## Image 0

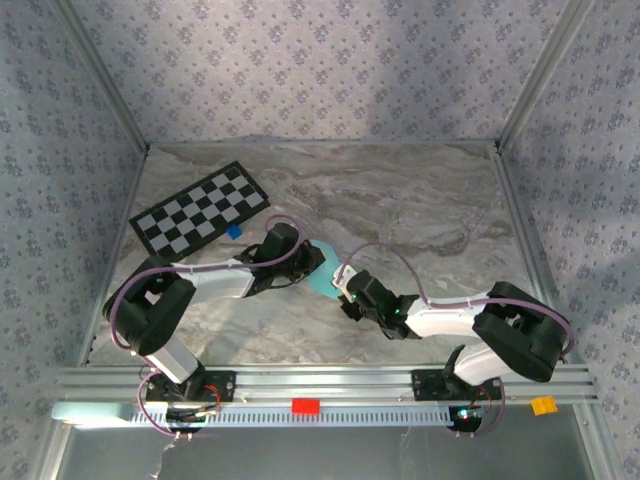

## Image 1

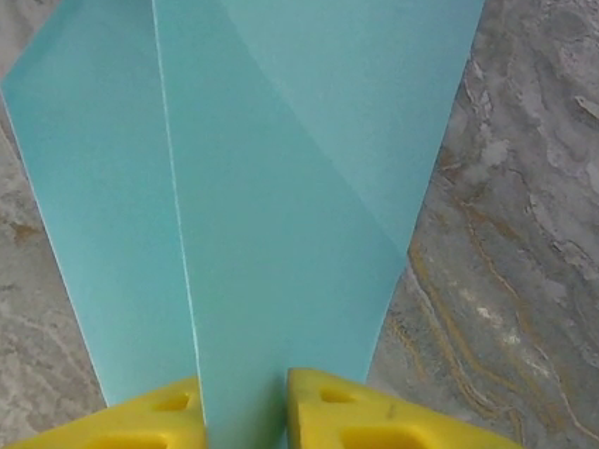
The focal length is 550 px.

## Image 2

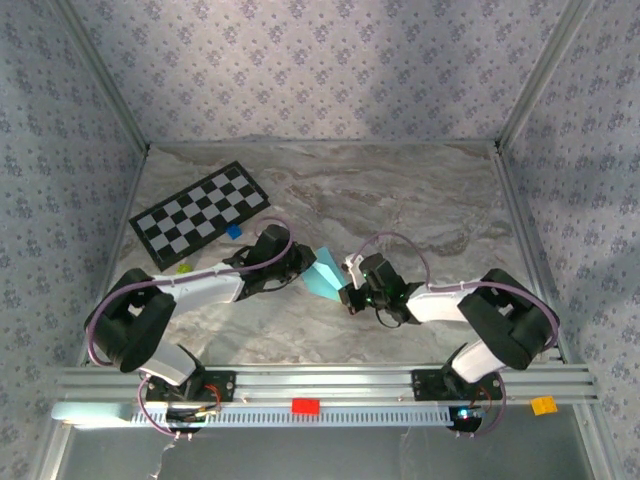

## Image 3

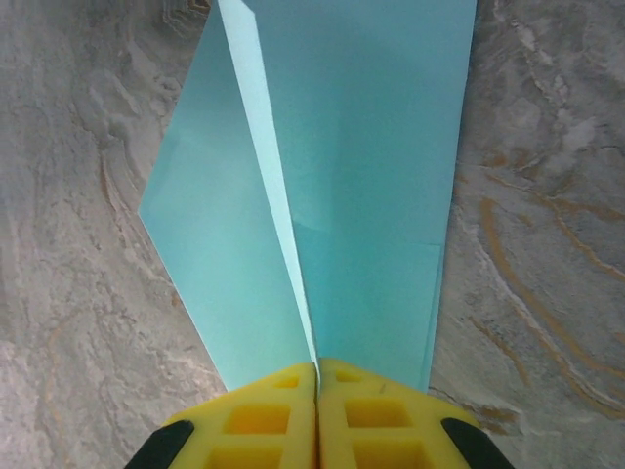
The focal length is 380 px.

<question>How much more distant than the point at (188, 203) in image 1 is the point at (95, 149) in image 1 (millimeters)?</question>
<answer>That's about 35 mm.</answer>
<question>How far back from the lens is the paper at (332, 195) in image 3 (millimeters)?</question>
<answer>Close to 108 mm.</answer>
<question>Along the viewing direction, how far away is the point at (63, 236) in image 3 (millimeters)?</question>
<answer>Roughly 141 mm.</answer>
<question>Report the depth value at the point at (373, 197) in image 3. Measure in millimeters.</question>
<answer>104 mm from the camera.</answer>
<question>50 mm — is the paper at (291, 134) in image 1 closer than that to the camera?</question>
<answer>nope</answer>
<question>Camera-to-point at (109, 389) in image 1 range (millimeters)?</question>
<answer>Looks like 106 mm.</answer>
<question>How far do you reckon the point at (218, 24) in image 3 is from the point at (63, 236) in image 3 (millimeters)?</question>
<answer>Straight line: 99 mm.</answer>
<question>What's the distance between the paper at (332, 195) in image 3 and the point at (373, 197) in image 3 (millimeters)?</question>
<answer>I get 12 mm.</answer>
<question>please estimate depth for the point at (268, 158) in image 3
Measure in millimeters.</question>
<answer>119 mm from the camera.</answer>
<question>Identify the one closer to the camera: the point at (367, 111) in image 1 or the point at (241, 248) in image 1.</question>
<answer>Going with the point at (241, 248) in image 1.</answer>
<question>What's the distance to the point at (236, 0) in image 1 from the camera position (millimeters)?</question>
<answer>Maybe 93 mm.</answer>
